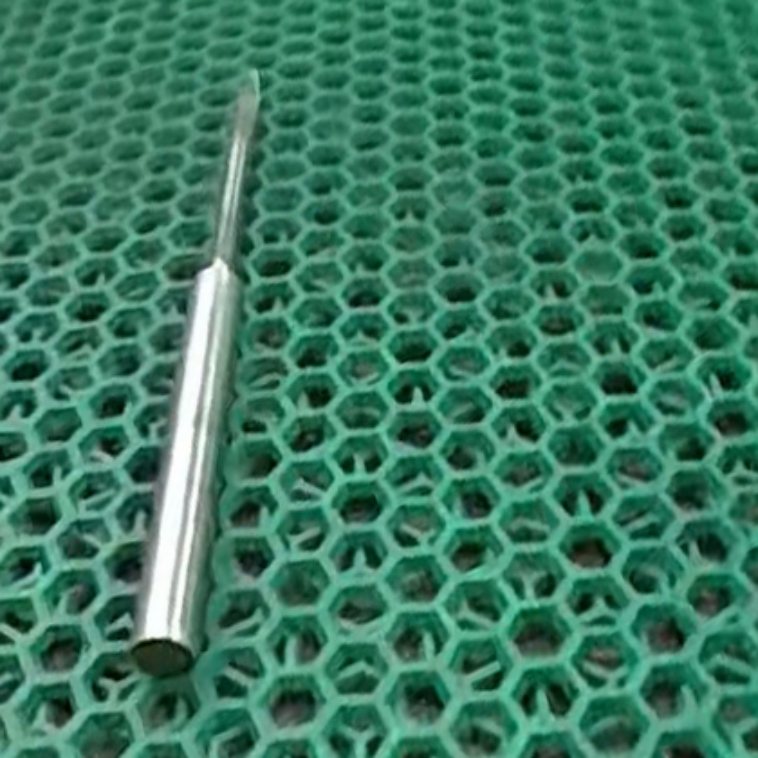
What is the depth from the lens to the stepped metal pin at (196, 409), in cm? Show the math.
Edges: (245, 79), (162, 675)
Physical span across the line of sight ≈ 12.9 cm
Apparent span = √((245 − 162)² + (675 − 79)²) = 602 px
Focal length ≈ 1300 px
Distance from the camera = focal length × physical span ÷ apparent span = 1300 × 12.9 ÷ 602 = 27.9 cm
